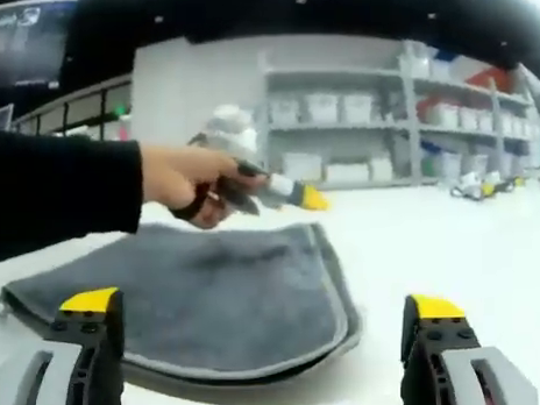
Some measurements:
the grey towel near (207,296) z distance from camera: 0.24m
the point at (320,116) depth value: 2.44m
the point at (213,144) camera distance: 0.31m
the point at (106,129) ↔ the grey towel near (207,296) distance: 4.75m
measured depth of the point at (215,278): 0.29m
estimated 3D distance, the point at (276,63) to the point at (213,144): 3.28m
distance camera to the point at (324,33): 2.88m
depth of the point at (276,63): 3.02m
